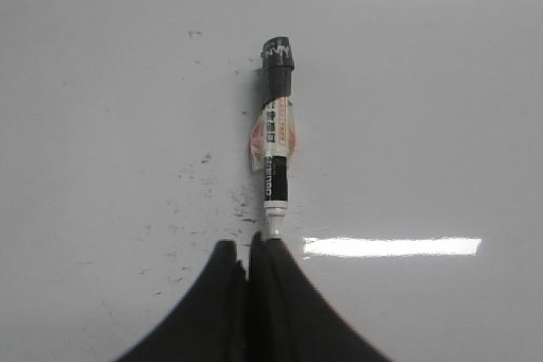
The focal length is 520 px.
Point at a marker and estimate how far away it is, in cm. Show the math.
Position in the image: (274, 130)
Edge pixels: (252, 137), (294, 137)
Apparent size = 294 - 252 = 42 px
Physical size ≈ 2.8 cm
Depth = focal length · physical size / apparent size = 520 · 2.8 / 42 = 34.7 cm
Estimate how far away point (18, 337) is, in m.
0.330
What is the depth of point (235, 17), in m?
0.371
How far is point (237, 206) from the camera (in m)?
0.343
